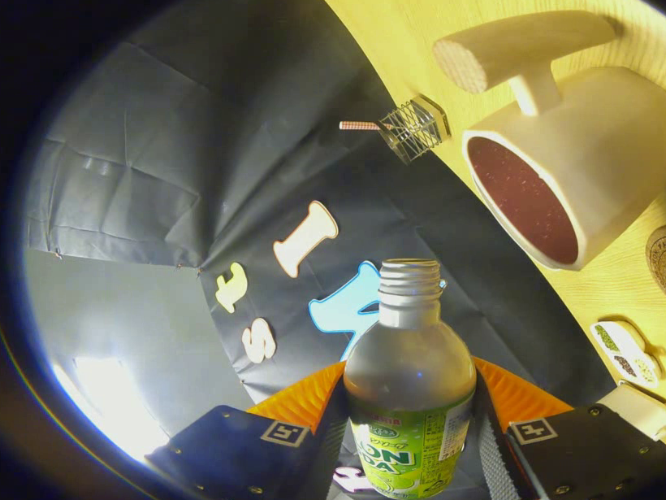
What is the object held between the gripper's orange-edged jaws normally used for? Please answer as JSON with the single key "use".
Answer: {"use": "holding a drink"}
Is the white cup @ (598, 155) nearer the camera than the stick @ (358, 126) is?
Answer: yes
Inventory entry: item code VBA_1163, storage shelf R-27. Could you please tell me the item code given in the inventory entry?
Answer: The item code is VBA_1163.
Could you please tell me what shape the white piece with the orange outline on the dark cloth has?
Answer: It is shaped like a capital letter I.
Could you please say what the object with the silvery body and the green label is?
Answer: A metal drink bottle
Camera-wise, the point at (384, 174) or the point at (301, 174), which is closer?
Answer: point at (384, 174)
